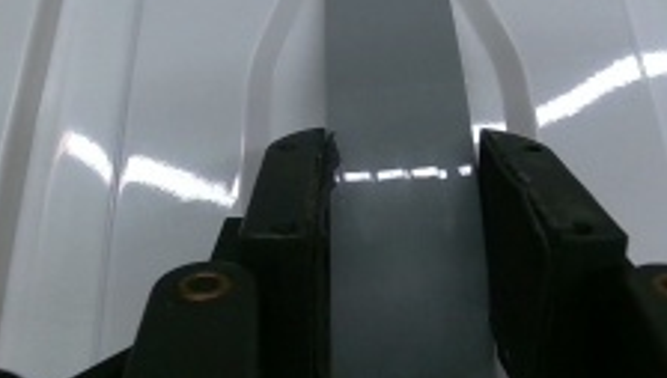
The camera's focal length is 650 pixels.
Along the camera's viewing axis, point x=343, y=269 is 8.9cm out.
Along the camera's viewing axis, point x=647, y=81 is 13.1cm out.
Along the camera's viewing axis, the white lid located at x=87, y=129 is 13.0cm out.
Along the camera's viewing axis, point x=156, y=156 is 12.7cm out.
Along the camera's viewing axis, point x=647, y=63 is 13.2cm out.
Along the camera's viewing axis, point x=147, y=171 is 12.7cm out.
